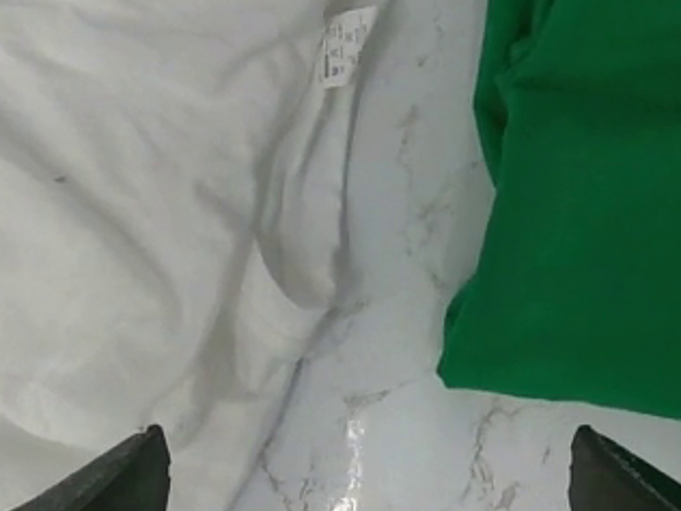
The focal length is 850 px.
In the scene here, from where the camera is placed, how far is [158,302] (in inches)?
11.59

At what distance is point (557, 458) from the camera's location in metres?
0.31

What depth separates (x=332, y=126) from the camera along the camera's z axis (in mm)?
309

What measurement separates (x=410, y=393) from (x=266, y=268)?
0.07m

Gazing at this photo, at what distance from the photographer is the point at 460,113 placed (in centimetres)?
31.0

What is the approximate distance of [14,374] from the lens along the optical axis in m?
0.30

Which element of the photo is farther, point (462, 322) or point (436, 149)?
point (436, 149)

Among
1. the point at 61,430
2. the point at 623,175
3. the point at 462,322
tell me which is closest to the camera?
the point at 623,175

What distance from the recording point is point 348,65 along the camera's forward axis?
0.30 metres

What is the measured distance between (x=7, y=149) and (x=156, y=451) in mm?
189

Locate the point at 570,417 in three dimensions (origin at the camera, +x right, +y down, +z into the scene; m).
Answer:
(0.087, 0.061, 0.311)

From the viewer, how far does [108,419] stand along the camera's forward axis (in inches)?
11.82

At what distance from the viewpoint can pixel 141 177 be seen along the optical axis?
0.30 metres

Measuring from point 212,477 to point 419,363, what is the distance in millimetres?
87

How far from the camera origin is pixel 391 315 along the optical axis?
309mm

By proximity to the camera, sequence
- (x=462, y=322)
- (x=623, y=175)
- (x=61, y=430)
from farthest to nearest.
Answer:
(x=61, y=430)
(x=462, y=322)
(x=623, y=175)

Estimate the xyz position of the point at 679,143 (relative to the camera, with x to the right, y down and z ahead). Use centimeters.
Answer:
(10.4, -3.4, 25.6)

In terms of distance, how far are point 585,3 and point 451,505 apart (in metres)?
0.18

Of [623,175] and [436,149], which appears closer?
[623,175]

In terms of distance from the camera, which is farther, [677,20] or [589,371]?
[589,371]

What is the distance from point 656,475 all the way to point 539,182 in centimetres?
15.2

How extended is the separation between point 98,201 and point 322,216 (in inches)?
3.07

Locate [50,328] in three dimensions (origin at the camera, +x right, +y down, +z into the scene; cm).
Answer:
(-10.1, 2.6, 29.7)
